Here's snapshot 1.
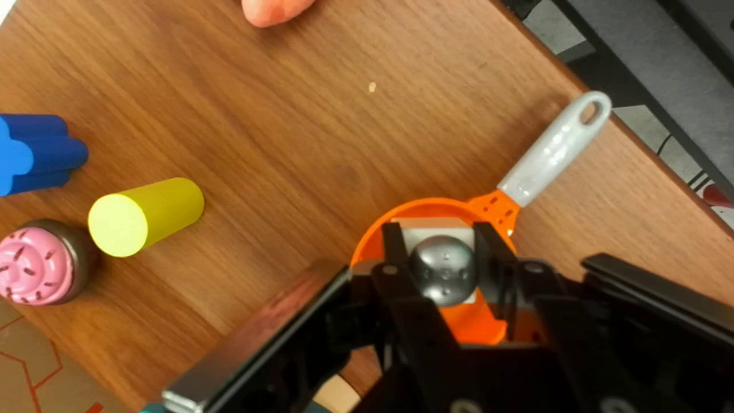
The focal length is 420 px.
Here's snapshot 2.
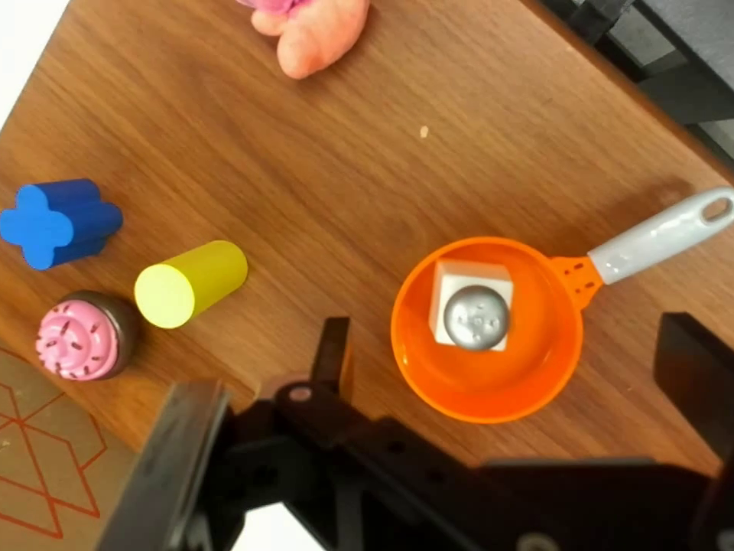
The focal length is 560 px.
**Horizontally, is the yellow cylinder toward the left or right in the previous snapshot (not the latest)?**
Left

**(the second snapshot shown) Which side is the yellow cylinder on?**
Left

